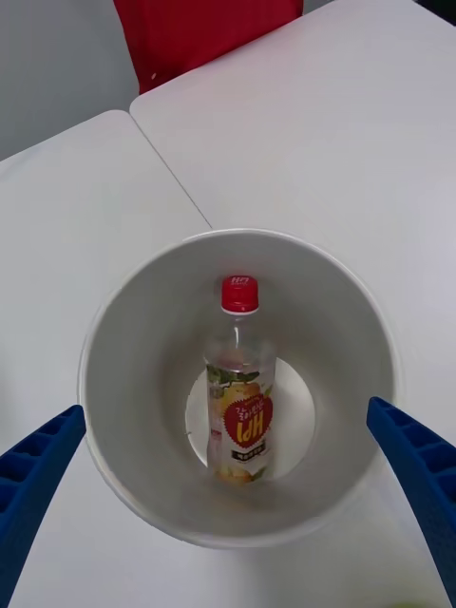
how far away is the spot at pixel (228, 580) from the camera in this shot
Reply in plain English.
It's about 37.8 centimeters away.
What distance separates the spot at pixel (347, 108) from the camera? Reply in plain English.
Somewhere near 63.5 centimeters.
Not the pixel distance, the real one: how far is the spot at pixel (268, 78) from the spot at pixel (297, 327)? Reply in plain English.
It's about 54.3 centimeters.
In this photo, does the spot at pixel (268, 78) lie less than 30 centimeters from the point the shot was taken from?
No
